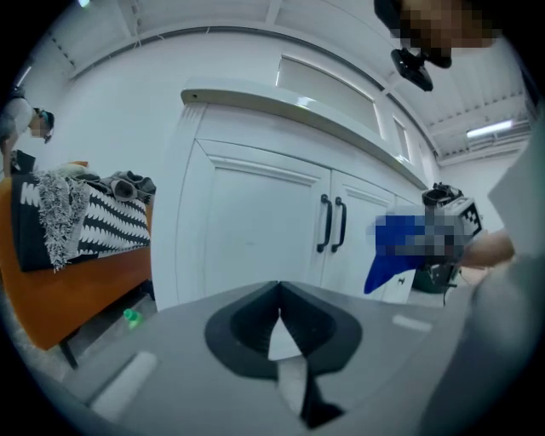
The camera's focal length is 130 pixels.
i need the depth for pixel (x=266, y=171) Approx. 23.0 cm
Camera distance of pixel (x=329, y=283)? Approx. 26.5 cm
Let me know the depth of pixel (x=262, y=160). Approx. 22.8 cm
Please determine how far apart pixel (x=194, y=240) and pixel (x=203, y=243) are. Approx. 1.5 cm
Pixel (x=266, y=171) to pixel (x=357, y=291), how far? Approx. 38.8 cm
